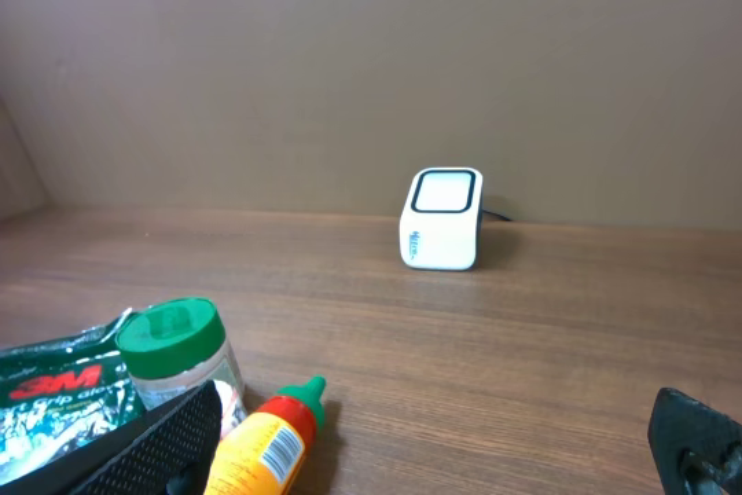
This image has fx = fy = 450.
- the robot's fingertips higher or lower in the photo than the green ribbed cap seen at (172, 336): Lower
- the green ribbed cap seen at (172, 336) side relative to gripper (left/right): Left
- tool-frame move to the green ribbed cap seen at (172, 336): 18.0 cm to the left, 10.9 cm down, 17.5 cm forward
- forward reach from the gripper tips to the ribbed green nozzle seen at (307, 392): 17.1 cm
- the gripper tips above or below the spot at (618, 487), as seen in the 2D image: Above
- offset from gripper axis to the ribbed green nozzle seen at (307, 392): 9.2 cm to the left, 15.4 cm down
